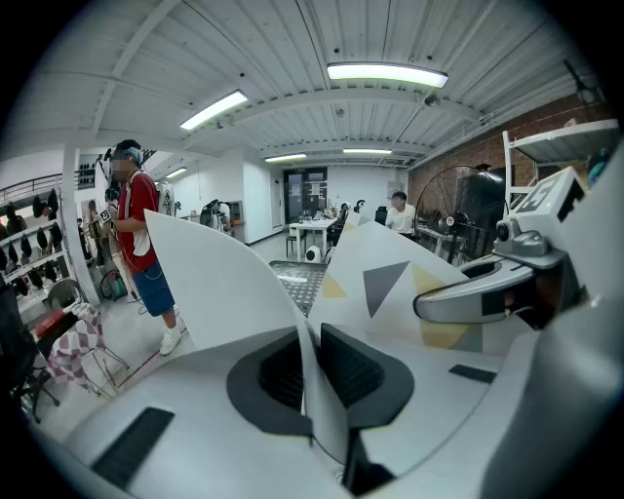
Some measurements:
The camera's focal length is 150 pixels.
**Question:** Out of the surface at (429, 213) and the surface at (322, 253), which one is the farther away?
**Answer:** The surface at (429, 213).

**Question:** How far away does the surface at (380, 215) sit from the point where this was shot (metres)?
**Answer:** Approx. 4.5 metres.

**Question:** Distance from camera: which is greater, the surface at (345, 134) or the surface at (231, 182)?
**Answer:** The surface at (231, 182).

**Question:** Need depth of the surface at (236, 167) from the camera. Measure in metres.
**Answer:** Approx. 3.3 metres.

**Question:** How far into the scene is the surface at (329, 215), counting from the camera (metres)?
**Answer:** Approx. 3.7 metres.

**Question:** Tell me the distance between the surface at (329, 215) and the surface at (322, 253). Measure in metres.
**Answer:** Approx. 1.6 metres.

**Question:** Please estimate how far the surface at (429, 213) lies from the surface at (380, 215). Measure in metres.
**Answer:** Approx. 1.7 metres.

